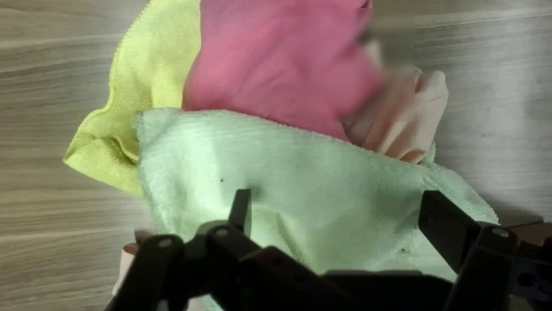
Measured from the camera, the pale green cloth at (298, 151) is 6.2 inches away.
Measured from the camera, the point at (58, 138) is 11.5 inches away.
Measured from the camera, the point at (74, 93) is 11.2 inches away.
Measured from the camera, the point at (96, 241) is 12.2 inches away.
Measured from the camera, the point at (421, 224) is 6.2 inches away.
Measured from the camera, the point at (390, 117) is 7.0 inches away.
